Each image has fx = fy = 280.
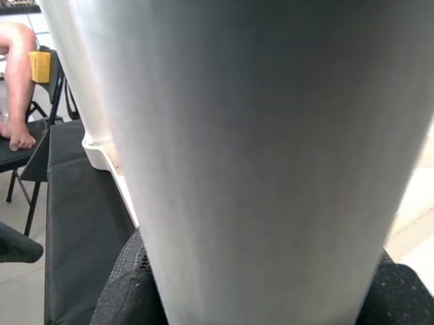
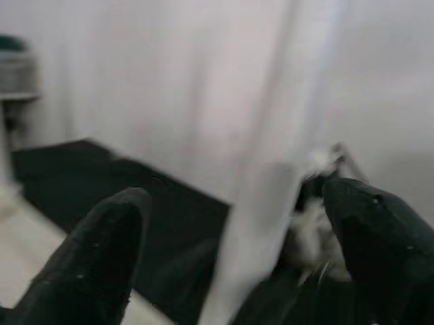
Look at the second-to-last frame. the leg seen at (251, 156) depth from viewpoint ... 0.05 meters
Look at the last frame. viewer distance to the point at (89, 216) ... 0.08 meters
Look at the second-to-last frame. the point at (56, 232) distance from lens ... 0.28 meters
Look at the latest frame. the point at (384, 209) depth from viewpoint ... 0.07 meters
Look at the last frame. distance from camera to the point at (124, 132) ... 0.75 meters
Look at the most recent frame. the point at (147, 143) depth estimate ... 0.72 meters
